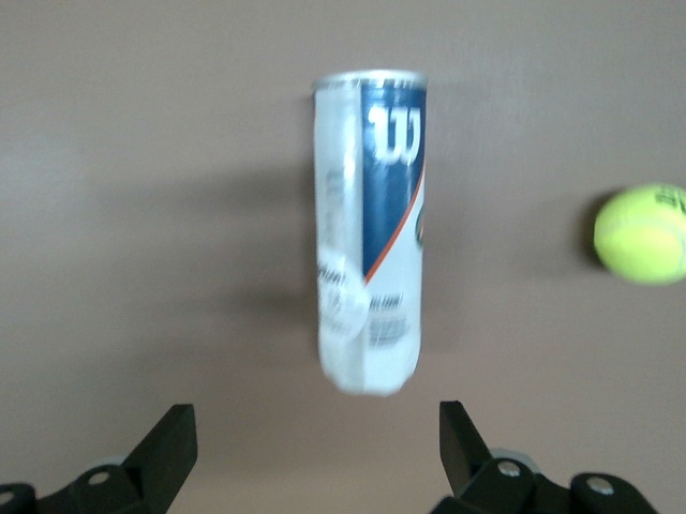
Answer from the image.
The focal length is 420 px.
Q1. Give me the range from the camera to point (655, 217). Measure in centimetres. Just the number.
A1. 27.1

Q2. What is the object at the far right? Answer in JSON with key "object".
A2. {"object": "tennis ball"}

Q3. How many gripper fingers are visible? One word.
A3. Two

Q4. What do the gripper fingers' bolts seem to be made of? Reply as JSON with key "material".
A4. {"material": "metal"}

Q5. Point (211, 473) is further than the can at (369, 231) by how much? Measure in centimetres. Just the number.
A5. 13.3

